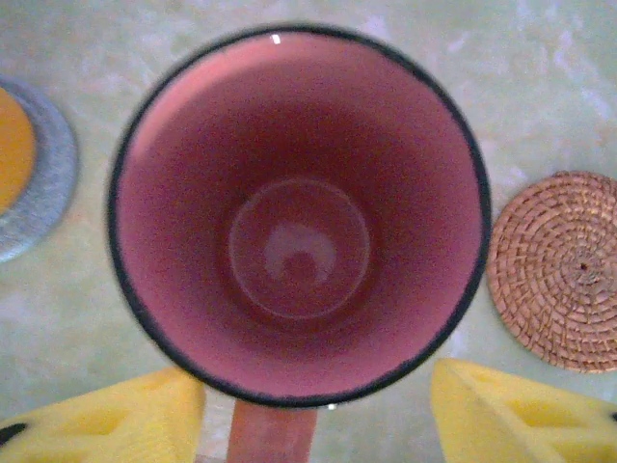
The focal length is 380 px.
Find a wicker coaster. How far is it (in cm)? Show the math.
Position in the image: (559, 269)
Edge pixels: (551, 176), (551, 364)
Apparent span = 364 − 176 = 188 px
Real span ≈ 10.1 cm
Depth = focal length × real span / apparent span = 380 × 10.1 / 188 = 20.4 cm
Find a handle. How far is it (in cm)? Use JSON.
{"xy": [270, 434], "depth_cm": 8.4}
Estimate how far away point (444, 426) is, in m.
0.085
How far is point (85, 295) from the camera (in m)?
0.196
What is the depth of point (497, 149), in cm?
21.3
